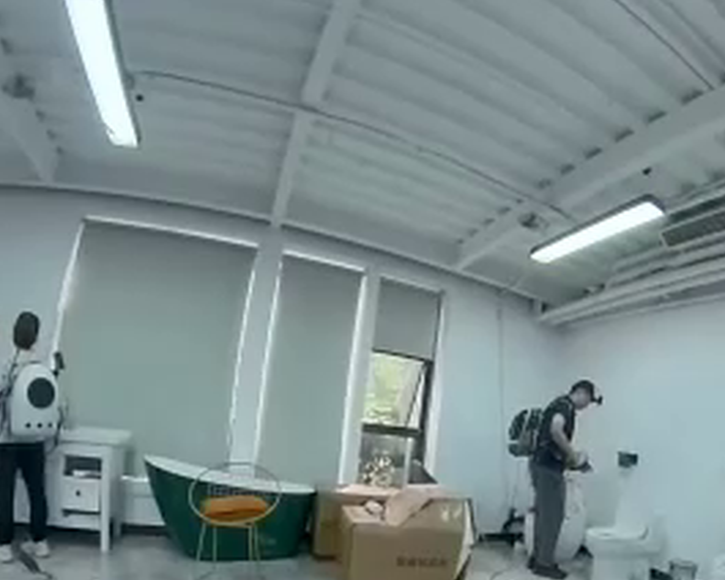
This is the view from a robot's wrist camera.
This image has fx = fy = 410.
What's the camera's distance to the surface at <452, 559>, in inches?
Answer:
Around 87.9 inches.
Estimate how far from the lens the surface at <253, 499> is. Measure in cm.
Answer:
Around 226.9 centimeters.
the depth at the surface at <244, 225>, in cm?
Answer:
Around 393.9 centimeters.
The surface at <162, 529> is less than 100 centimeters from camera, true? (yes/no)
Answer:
No.
